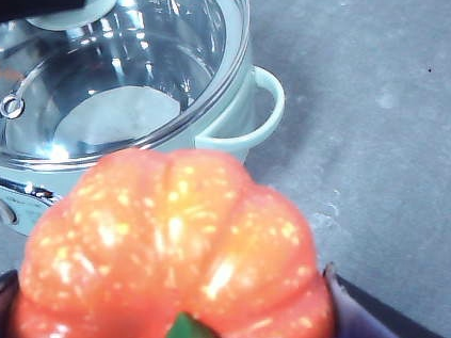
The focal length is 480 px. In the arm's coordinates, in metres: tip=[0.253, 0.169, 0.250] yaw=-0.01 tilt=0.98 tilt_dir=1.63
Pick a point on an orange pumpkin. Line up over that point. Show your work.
Orange pumpkin: at (173, 277)
Where the gripper would land: (170, 283)
Gap right in the image ≈ 0.003 m
Gap up in the image ≈ -0.012 m
Image right, in the arm's axes = (cos(yaw), sin(yaw)) = (cos(-0.01), sin(-0.01)) = (1.000, -0.010)
Image up, in the arm's axes = (-sin(yaw), cos(yaw)) = (0.010, 1.000)
Move = gap right · image right + gap up · image up = 0.003 · (1.000, -0.010) + (-0.012) · (0.010, 1.000) = (0.003, -0.012) m
Goal = tip + move = (0.253, 0.169) + (0.003, -0.012) = (0.256, 0.157) m
Length of the move = √(0.003² + (-0.012)²) = 0.012 m
Lined up before moving (within 0.02 m)? 0.012 < 0.02, so yes
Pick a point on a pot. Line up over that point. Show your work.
Pot: at (109, 64)
Where the gripper would land: (170, 283)
Gap right in the image ≈ -0.080 m
Gap up in the image ≈ 0.319 m
Image right, in the arm's axes = (cos(yaw), sin(yaw)) = (cos(-0.01), sin(-0.01)) = (1.000, -0.010)
Image up, in the arm's axes = (-sin(yaw), cos(yaw)) = (0.010, 1.000)
Move = gap right · image right + gap up · image up = -0.080 · (1.000, -0.010) + 0.319 · (0.010, 1.000) = (-0.077, 0.320) m
Goal = tip + move = (0.253, 0.169) + (-0.077, 0.320) = (0.176, 0.489) m
Length of the move = √((-0.077)² + 0.320²) = 0.329 m
Lined up before moving (within 0.02 m)? 0.329 ≥ 0.02, so no
